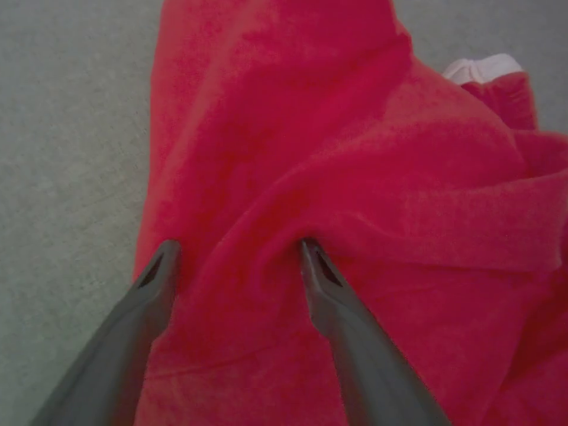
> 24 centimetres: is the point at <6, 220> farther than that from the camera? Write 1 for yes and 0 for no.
0
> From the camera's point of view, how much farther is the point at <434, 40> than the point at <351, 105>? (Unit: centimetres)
8.4 centimetres.
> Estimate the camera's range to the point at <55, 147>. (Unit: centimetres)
12.6 centimetres.
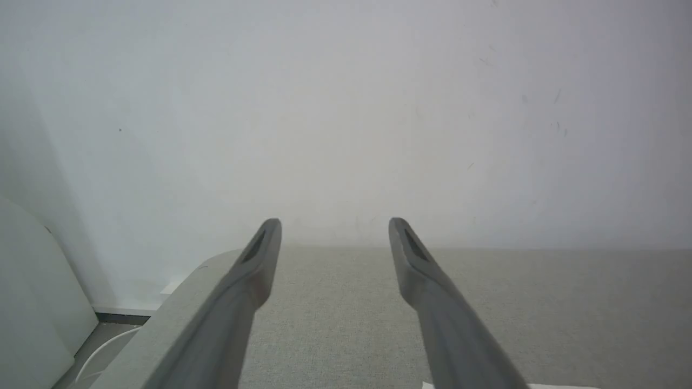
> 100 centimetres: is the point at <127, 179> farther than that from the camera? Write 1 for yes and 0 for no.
0
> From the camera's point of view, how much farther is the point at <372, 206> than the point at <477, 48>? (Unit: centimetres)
13.3 centimetres.
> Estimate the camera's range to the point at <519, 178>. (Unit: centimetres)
56.0 centimetres.
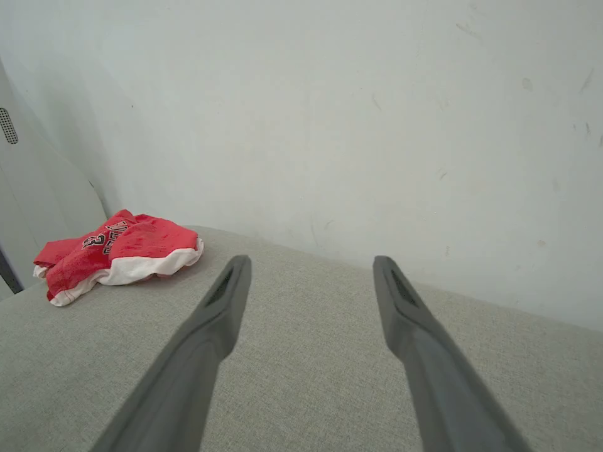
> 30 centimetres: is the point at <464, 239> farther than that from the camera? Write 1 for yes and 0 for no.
1
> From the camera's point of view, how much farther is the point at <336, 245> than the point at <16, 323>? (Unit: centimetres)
26.8 centimetres.
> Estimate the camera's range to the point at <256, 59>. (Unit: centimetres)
56.2 centimetres.
